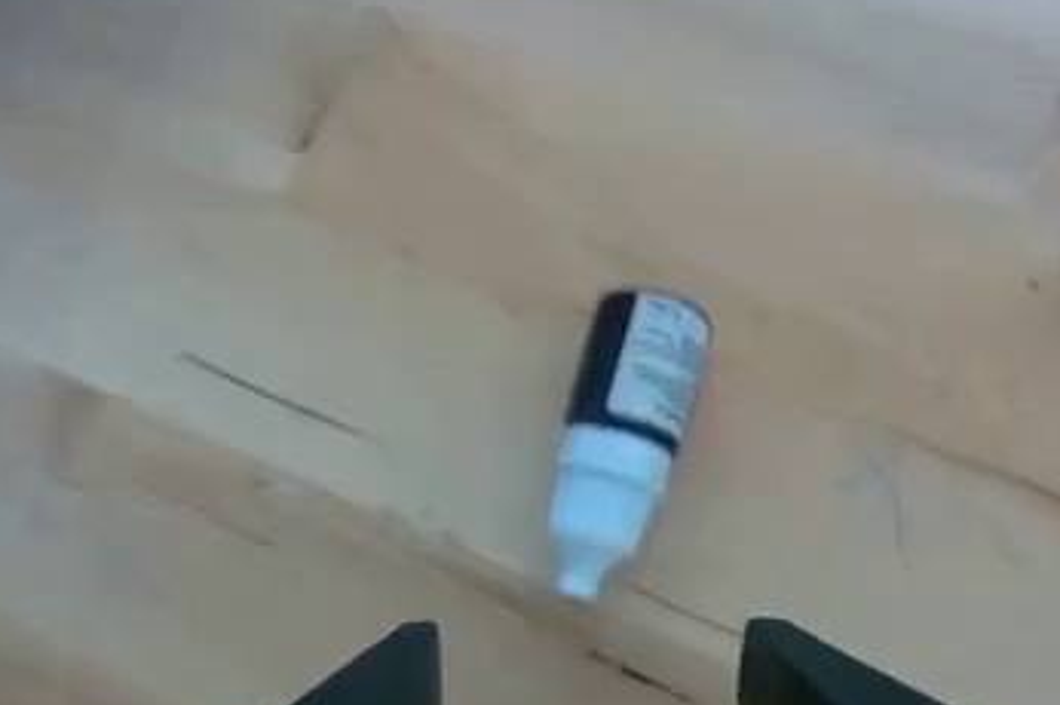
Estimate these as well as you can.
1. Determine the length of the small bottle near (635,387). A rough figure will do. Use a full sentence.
The overall length of the small bottle near (635,387) works out to 5 cm.
